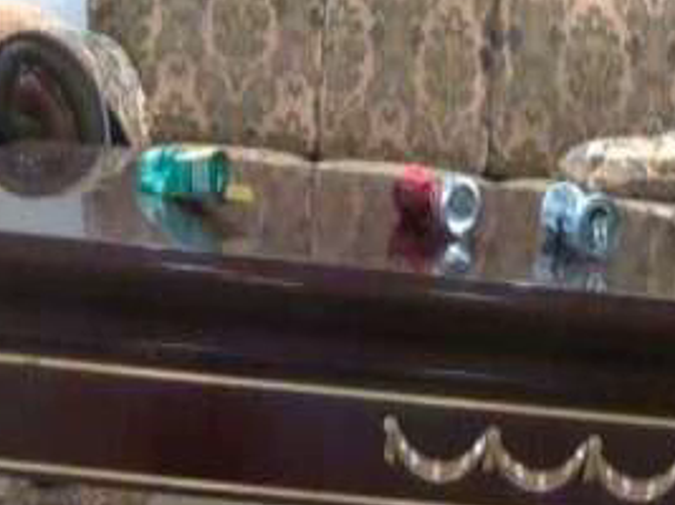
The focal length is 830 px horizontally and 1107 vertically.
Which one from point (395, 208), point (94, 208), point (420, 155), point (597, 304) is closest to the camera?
point (597, 304)

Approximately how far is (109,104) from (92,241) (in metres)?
1.28

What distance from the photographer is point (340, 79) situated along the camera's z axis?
8.621ft

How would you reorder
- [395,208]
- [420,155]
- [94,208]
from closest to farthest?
[94,208]
[395,208]
[420,155]

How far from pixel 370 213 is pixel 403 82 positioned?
5.127 feet

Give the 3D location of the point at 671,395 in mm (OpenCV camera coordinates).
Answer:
(354, 117, 914)

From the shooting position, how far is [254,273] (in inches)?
32.60

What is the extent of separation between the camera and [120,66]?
237.0 cm

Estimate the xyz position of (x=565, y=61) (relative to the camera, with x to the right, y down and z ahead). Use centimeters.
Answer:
(69.7, -44.3, 267.4)

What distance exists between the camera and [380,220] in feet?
3.57

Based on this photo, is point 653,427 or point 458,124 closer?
point 653,427

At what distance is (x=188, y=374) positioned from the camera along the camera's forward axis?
0.86 meters

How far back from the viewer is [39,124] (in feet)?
6.53

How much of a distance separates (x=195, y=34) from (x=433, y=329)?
1879 millimetres

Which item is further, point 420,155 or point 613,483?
point 420,155

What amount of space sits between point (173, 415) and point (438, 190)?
1.298ft

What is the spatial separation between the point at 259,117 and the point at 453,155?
604 millimetres

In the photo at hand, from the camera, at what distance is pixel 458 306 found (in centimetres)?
85.4

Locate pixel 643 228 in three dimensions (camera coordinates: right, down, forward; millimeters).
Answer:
(441, -24, 1252)

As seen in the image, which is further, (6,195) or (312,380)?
(6,195)

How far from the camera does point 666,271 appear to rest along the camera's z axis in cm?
99.2

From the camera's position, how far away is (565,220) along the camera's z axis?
1.06 m

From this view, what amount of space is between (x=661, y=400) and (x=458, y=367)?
22.1 cm
